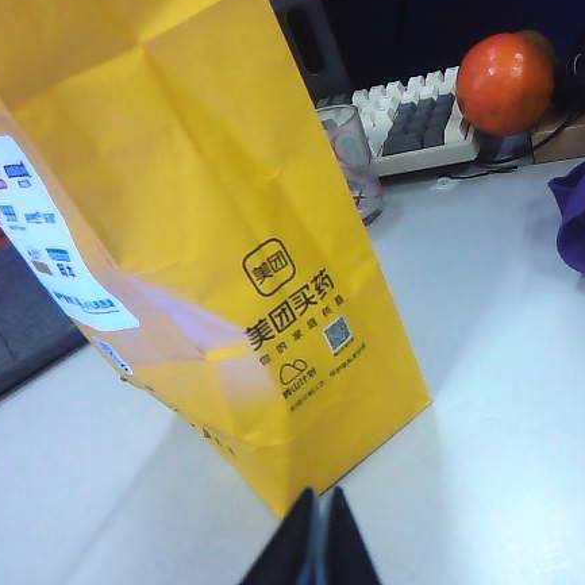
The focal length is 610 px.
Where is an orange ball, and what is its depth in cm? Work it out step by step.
Location: (504, 84)
Edge pixels: (505, 34), (505, 135)
Size in pixels = 135 - 34 = 101 px
Actual size ~ 7.7 cm
Distance = focal length * actual size / size in pixels = 610 * 7.7 / 101 = 46.5 cm
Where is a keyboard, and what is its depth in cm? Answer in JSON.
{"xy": [418, 131], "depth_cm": 54.4}
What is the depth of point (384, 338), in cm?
28.7
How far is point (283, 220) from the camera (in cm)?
24.3
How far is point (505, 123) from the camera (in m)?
0.482
